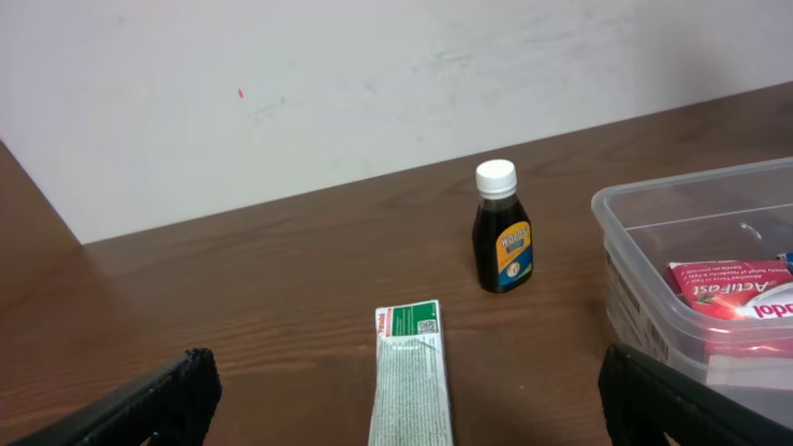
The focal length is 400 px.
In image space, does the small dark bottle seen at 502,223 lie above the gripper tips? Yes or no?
yes
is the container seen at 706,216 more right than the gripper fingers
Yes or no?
yes
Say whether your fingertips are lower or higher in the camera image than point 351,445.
higher
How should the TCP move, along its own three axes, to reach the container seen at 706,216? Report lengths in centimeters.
21.1 cm to the right / 4.3 cm down / 17.8 cm forward
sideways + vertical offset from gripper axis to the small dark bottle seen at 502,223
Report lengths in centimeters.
8.1 cm to the right / 6.6 cm down
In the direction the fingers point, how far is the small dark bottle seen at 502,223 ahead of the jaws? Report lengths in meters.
approx. 0.212 m
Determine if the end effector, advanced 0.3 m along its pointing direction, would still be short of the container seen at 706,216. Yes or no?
no
